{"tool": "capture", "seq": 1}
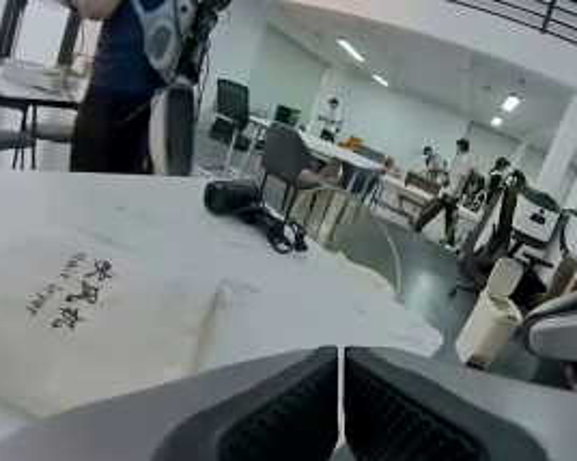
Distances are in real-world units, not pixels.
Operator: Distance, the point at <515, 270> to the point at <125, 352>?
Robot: 2.03 meters.
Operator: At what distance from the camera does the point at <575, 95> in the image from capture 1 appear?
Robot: 2.66 meters.
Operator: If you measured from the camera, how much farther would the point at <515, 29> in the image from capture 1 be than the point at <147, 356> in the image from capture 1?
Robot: 2.55 meters.
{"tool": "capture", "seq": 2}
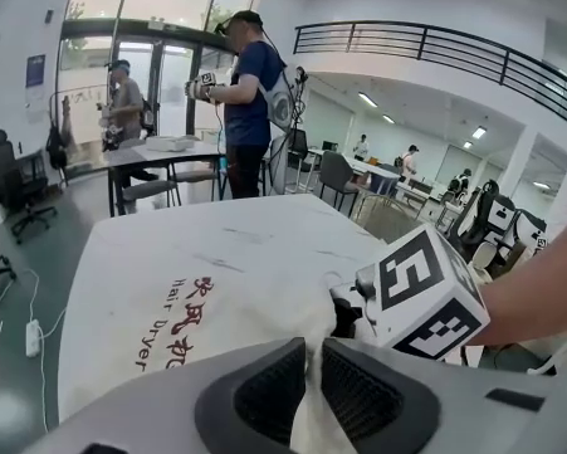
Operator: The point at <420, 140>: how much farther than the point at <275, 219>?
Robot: 3.91 meters.
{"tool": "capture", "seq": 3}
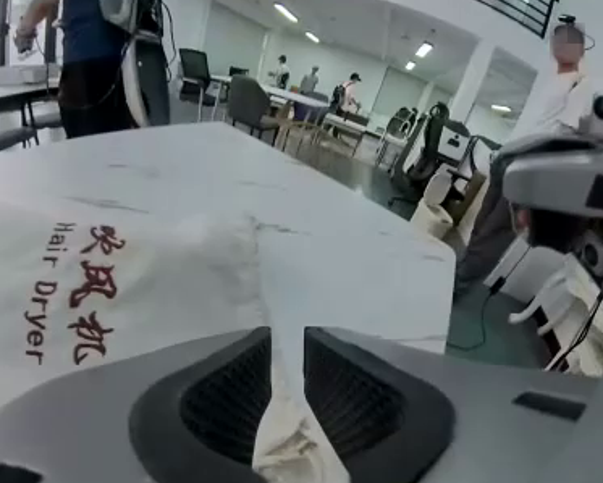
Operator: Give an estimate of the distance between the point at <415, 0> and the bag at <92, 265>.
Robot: 4.42 meters.
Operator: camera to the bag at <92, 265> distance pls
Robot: 0.15 meters.
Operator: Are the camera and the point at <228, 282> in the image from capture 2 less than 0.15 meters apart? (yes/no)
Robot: No.
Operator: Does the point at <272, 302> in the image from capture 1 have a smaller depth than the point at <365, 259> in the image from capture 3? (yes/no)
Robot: No.
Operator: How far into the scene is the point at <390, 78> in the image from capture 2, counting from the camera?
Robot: 2.82 meters.
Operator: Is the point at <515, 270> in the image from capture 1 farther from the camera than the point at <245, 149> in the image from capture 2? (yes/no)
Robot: Yes.
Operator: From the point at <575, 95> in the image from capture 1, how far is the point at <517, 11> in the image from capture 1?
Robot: 1.29 meters.
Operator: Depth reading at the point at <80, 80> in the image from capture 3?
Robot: 0.62 meters.
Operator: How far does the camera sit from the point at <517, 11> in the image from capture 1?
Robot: 2.83 meters.
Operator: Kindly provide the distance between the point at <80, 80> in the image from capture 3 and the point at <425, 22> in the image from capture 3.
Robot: 4.45 meters.
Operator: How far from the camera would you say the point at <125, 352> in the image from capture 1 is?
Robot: 0.31 meters.
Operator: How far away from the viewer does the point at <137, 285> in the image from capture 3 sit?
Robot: 0.16 meters.
